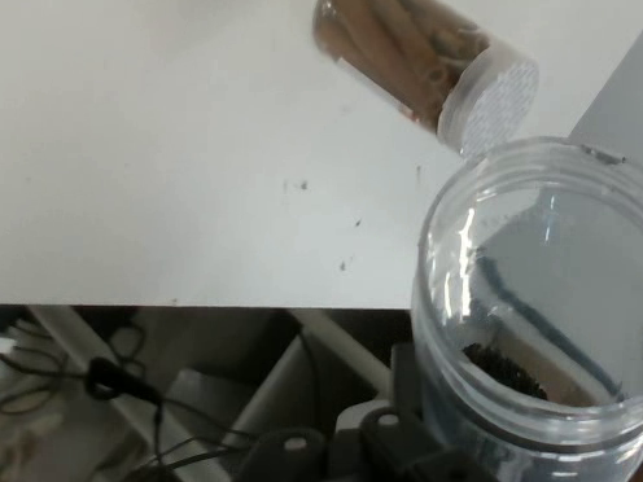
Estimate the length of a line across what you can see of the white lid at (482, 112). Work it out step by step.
True size ≈ 5.9 cm
Edge pixels: (459, 151), (519, 53)
Size in the image = √((519 − 459)² + (151 − 53)²) = 115 px
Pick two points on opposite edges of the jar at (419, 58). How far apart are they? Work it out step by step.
True size ≈ 5.7 cm
Edge pixels: (392, 99), (452, 11)
Size in the image = √((452 − 392)² + (99 − 11)²) = 107 px
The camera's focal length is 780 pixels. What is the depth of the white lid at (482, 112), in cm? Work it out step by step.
Depth = focal length × true size / size in the image = 780 × 5.9 / 115 = 40.0 cm
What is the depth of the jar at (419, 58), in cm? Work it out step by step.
Depth = focal length × true size / size in the image = 780 × 5.7 / 107 = 41.6 cm
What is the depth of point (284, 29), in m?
0.44
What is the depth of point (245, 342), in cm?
167.8
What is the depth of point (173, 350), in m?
1.51
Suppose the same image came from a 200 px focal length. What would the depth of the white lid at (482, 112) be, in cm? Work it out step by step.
Depth = focal length × true size / size in the image = 200 × 5.9 / 115 = 10.3 cm
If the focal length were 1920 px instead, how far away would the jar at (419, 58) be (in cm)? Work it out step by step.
Depth = focal length × true size / size in the image = 1920 × 5.7 / 107 = 102.3 cm
